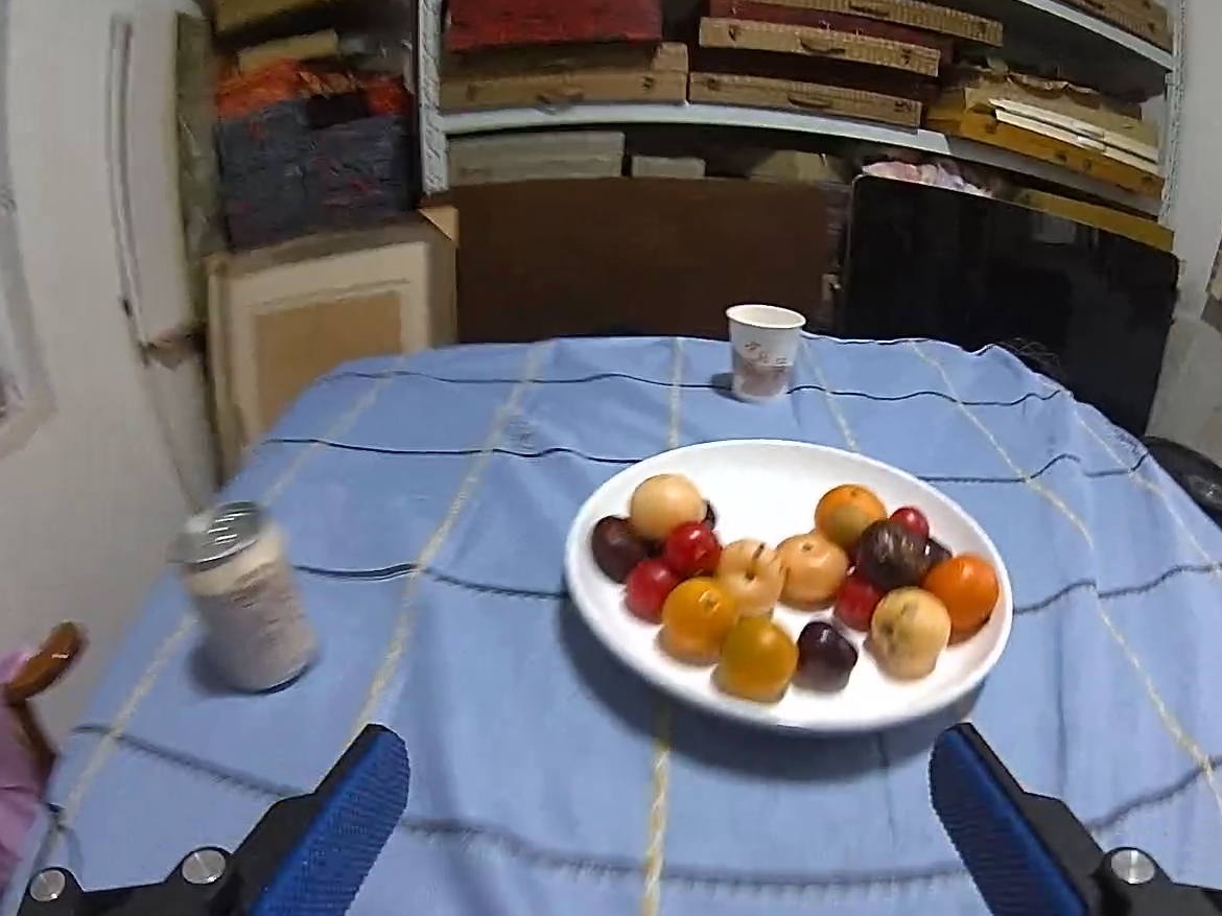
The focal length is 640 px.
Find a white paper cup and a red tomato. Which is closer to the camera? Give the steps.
White paper cup: at (767, 334), depth ≈ 55.3 cm
Red tomato: at (690, 546), depth ≈ 34.1 cm
Compare the depths: 34.1 < 55.3
Answer: red tomato
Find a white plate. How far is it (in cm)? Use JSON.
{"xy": [767, 490], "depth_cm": 44.8}
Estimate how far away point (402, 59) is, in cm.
133.5
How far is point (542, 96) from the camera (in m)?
1.084
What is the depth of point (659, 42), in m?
1.018
